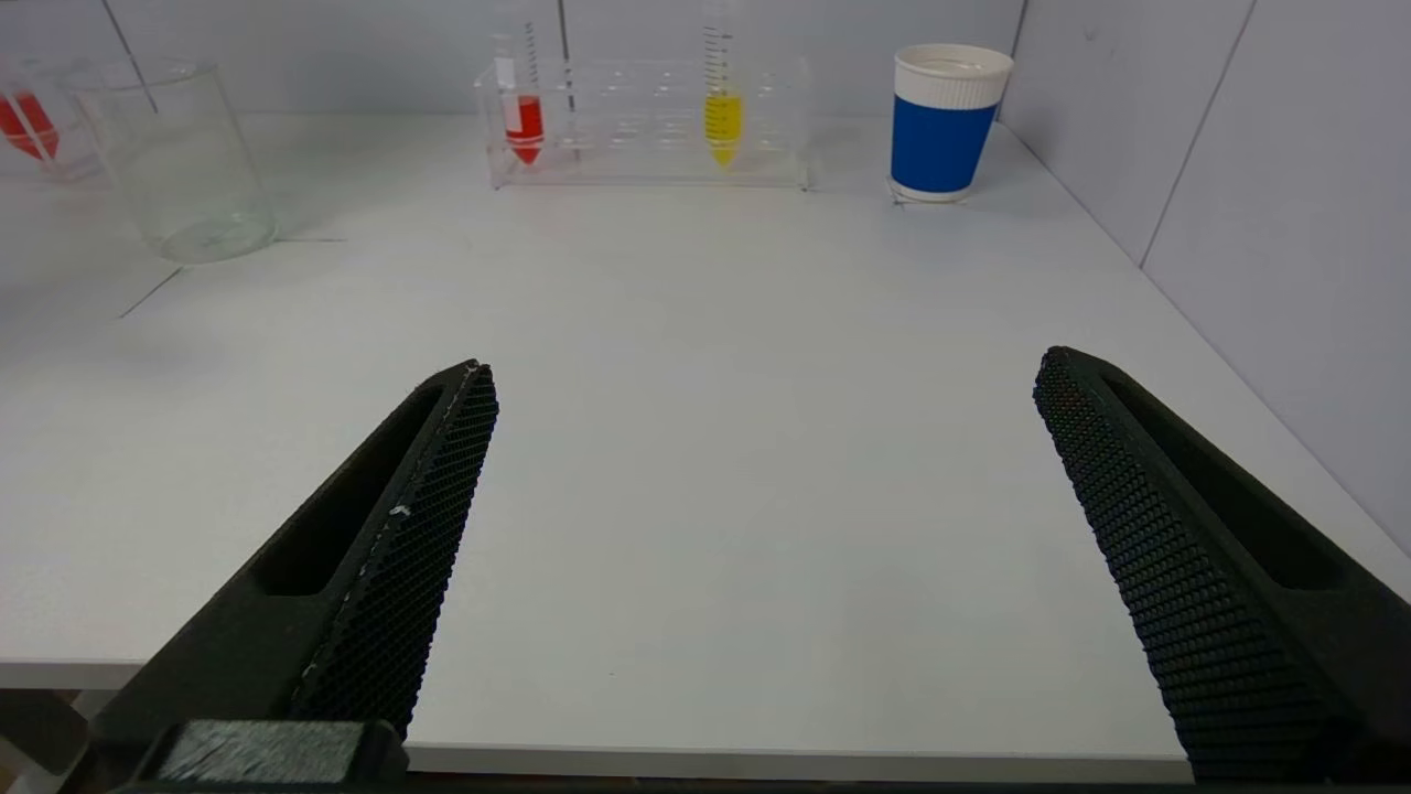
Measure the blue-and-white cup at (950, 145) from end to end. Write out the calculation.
True span ≈ 10.9 cm
Opposite edges: (948, 201), (954, 44)
Apparent span = √((954 − 948)² + (201 − 44)²) = 157 px
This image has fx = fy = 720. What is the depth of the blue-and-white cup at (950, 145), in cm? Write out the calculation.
Depth = focal length × true span ÷ apparent span = 720 × 10.9 ÷ 157 = 50.0 cm
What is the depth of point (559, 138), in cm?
53.5
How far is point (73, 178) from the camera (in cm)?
55.0
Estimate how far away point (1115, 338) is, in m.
0.384
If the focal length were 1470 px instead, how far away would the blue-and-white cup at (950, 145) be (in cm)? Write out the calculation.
Depth = focal length × true span ÷ apparent span = 1470 × 10.9 ÷ 157 = 102.1 cm
